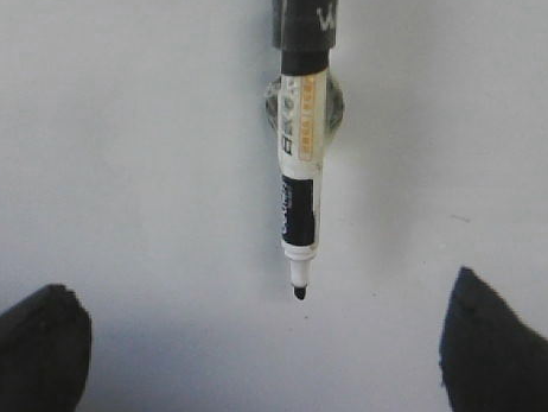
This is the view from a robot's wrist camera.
In the real scene, pixel column 531, row 394 and pixel column 397, row 362 are separated by 213 mm, point to point.
How much farther pixel column 278, row 2 is than pixel column 43, row 394 from the camera: 90 mm.
Pixel column 400, row 232 appears at a camera distance of 252 mm.
In the comparison between pixel column 24, row 49 and pixel column 397, row 362, the closer to the camera is pixel column 24, row 49.
From the viewpoint of this photo, pixel column 435, row 284 is 262 mm away.
In this image, the depth of pixel column 531, row 394 is roughly 84 mm.
From pixel column 400, row 232 to pixel column 278, row 2 it is 114 mm.
